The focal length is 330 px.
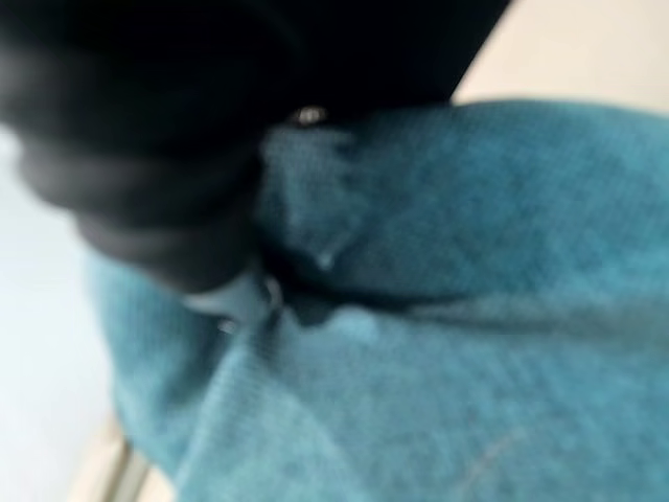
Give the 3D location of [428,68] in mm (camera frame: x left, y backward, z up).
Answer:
(-25, -77, 46)

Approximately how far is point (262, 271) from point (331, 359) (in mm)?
32

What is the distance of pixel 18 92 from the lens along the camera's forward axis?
4.2 cm

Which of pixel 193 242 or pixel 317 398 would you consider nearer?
pixel 193 242

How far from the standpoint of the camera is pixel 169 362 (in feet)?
0.32

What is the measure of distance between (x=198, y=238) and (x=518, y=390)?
8.3 centimetres

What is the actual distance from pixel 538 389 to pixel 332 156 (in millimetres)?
80

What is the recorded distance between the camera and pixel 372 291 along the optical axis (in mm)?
96

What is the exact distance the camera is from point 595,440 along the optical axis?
74 millimetres

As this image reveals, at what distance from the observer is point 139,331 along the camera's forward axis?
0.09 meters

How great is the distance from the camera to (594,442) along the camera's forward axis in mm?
74

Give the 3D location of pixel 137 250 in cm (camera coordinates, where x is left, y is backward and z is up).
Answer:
(3.5, -6.5, 0.3)

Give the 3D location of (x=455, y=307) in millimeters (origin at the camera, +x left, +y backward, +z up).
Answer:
(-39, -95, -12)

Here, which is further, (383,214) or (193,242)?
(383,214)

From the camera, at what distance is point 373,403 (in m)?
0.09

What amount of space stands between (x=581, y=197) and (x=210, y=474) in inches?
4.90

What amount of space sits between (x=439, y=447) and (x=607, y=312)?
0.06 m

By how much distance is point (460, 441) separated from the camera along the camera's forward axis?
0.08m

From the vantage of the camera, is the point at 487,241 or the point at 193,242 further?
the point at 487,241

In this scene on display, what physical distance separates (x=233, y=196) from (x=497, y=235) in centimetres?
7.1

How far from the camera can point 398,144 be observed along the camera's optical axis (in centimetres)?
8.7
